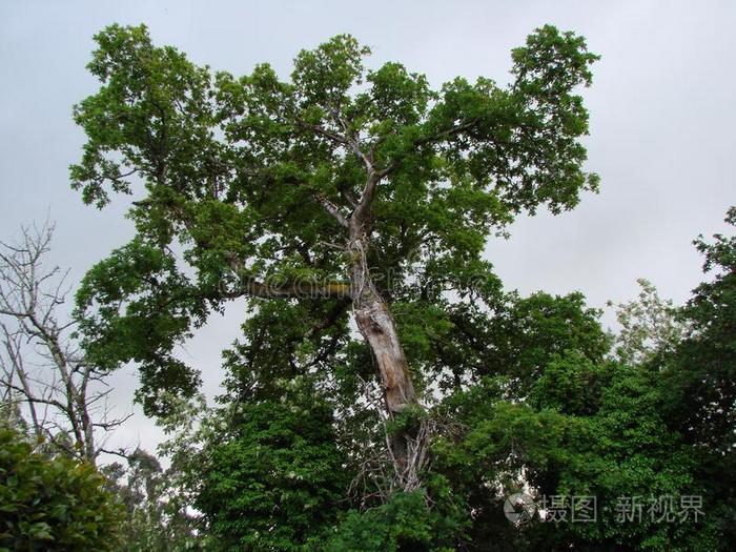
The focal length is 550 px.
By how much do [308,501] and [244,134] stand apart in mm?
8065

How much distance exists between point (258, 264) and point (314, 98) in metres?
4.59

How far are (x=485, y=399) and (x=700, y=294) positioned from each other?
3.60 m

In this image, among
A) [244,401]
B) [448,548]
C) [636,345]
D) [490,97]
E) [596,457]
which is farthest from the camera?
[636,345]

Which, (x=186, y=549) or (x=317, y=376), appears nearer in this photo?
(x=186, y=549)

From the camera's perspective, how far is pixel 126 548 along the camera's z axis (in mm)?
8211

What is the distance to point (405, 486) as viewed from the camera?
7.58 metres

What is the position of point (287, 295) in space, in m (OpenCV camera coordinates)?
(-1.60, 0.40, 10.97)

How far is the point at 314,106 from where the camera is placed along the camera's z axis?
1227cm

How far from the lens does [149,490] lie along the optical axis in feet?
34.2

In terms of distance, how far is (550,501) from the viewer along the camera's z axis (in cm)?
853

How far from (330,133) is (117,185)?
4.82 m

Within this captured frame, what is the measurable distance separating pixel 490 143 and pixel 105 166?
8.05 metres

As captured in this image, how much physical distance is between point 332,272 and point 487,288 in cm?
342

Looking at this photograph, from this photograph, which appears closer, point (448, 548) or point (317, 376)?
point (448, 548)

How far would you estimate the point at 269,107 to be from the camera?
1248 centimetres

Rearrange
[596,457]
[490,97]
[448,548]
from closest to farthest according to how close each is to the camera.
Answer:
[448,548]
[596,457]
[490,97]

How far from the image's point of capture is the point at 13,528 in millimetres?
3729

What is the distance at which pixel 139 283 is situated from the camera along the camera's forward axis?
10742mm

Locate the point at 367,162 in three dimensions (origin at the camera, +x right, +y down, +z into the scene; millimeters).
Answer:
(-11, -2367, 11516)

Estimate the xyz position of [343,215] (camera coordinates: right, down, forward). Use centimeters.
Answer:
(-55, -135, 1219)

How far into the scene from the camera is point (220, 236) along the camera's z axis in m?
10.1
